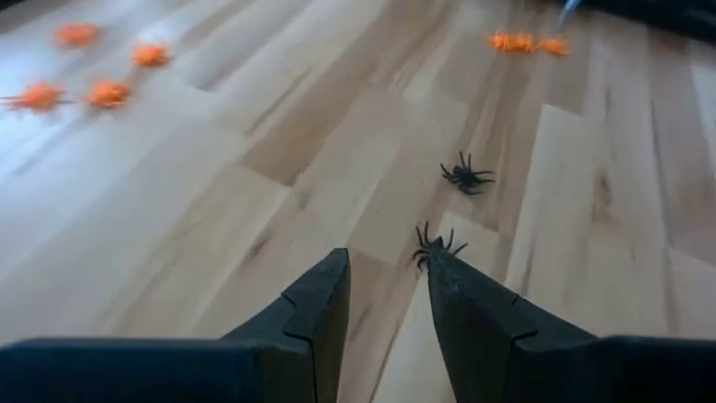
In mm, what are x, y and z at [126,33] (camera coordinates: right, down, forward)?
(-180, -130, 283)

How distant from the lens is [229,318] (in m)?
0.171

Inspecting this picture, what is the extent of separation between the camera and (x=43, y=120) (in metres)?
0.224

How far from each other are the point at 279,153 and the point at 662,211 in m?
0.258

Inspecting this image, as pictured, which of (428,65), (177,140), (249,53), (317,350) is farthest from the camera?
(428,65)

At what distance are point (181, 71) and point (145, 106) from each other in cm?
4.2

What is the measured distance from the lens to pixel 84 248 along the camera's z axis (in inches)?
7.14

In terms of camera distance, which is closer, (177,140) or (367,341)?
(367,341)

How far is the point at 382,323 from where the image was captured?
17.8 cm

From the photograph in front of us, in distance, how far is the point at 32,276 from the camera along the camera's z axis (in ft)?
0.559

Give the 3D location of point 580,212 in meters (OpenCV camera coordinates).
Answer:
(0.144, 0.007, 0.235)

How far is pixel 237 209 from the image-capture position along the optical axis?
0.671 ft

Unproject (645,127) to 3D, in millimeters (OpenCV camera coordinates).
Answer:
(234, -60, 296)

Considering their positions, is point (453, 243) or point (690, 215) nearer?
point (453, 243)

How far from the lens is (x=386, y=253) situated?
20.1 cm

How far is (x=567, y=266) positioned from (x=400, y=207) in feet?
0.334

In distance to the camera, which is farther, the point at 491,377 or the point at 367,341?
the point at 367,341

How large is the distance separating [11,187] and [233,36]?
0.183 meters

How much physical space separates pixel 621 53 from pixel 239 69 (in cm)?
36.3

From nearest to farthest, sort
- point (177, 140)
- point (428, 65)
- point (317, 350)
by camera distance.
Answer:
point (317, 350) → point (177, 140) → point (428, 65)

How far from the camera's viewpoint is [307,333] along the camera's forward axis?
0.198ft

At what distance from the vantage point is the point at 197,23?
303 mm

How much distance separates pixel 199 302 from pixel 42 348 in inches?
5.88
